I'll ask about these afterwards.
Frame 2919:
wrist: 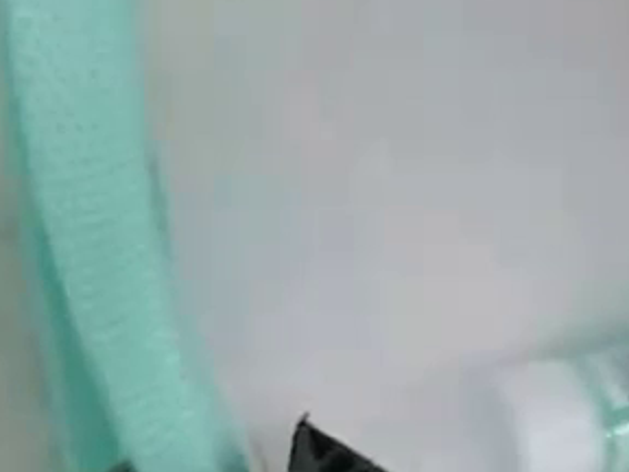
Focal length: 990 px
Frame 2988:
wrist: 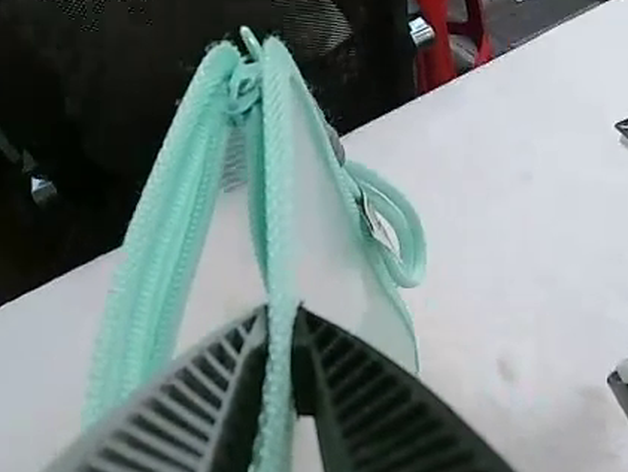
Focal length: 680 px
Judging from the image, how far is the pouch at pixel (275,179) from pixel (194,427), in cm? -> About 7.0 centimetres.
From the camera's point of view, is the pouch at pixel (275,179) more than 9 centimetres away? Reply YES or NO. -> YES.
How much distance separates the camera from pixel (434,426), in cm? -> About 10.2 centimetres.
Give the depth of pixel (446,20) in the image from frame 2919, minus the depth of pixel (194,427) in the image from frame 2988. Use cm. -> 4.4 centimetres.
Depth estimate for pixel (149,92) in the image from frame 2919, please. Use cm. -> About 13.6 centimetres.
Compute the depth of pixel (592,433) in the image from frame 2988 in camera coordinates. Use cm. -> About 37.1 centimetres.
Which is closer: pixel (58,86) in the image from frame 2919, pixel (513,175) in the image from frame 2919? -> Pixel (58,86) in the image from frame 2919.
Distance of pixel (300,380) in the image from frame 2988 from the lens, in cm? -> About 12.8 centimetres.
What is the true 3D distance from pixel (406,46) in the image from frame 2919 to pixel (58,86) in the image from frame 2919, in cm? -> About 5.0 centimetres.
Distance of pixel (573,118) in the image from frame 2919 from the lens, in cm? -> About 16.3 centimetres.
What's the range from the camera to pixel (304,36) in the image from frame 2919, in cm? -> About 13.9 centimetres.
